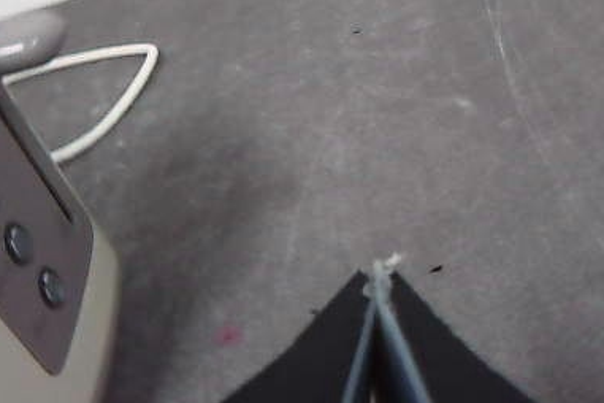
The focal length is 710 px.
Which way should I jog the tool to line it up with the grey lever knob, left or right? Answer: Looks like left.
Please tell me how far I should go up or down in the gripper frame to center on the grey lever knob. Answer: Go 21 mm up.
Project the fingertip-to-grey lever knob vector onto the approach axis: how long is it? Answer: I'd say 109 mm.
